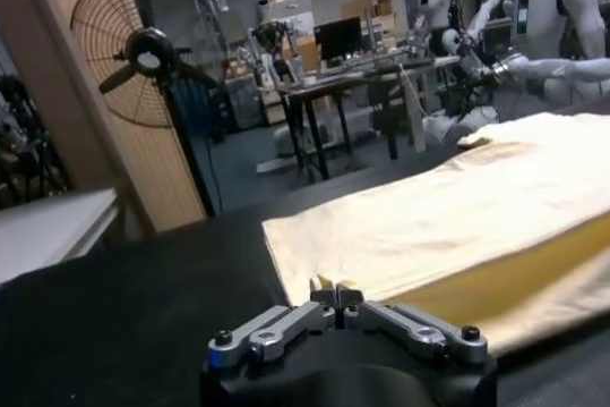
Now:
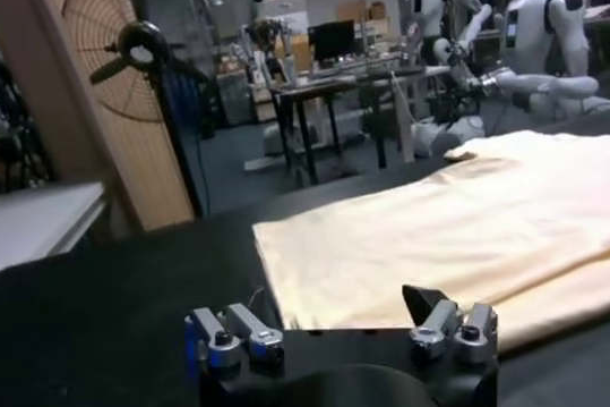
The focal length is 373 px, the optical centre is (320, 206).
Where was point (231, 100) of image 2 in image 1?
[240, 104]
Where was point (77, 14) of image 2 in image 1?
[85, 24]
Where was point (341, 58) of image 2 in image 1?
[348, 56]
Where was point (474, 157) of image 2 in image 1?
[489, 142]
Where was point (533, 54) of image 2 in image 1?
[546, 39]
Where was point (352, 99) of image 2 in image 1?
[361, 96]
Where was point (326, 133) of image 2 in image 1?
[336, 131]
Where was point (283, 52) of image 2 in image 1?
[290, 53]
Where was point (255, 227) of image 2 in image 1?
[264, 224]
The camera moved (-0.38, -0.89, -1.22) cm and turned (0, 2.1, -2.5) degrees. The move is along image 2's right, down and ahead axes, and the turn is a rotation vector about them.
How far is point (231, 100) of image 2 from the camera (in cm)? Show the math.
Match in image 1: (240, 104)
Lens distortion: small
With the camera's turn undone = (240, 104) rotated by (0, -2.1, 2.5) degrees = (230, 99)
Shift in x = 230 − 231 = -1 px, too small to triangulate
Estimated depth ≈ 618.0 cm
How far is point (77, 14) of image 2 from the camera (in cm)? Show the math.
Match in image 1: (85, 24)
Lens distortion: small
With the camera's turn undone = (85, 24) rotated by (0, -2.1, 2.5) degrees = (74, 9)
Shift in y = 9 − 14 = -5 px, too small to triangulate
Estimated depth ≈ 123.1 cm
